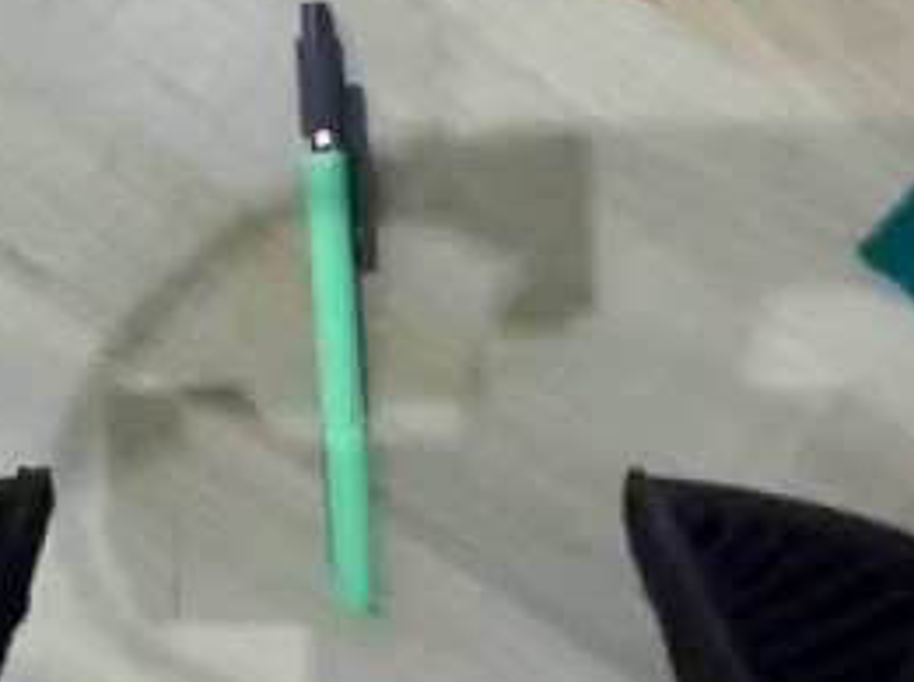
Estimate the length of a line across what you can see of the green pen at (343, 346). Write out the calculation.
Physical size ≈ 14.5 cm
Edges: (329, 7), (355, 612)
Size in pixels = sqrt((355 - 329)^2 + (612 - 7)^2) = 606 px
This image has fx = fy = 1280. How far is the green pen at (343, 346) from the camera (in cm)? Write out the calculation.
Depth = focal length * physical size / size in pixels = 1280 * 14.5 / 606 = 30.6 cm
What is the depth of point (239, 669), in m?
0.328
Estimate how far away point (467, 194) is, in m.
0.304
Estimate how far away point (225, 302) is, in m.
0.311
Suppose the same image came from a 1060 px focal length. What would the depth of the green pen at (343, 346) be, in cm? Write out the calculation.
Depth = focal length * physical size / size in pixels = 1060 * 14.5 / 606 = 25.4 cm
